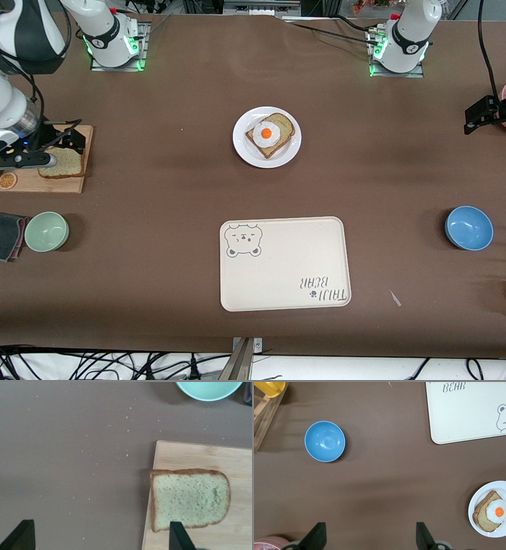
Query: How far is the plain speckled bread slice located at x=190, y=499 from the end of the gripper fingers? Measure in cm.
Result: 27.7 centimeters.
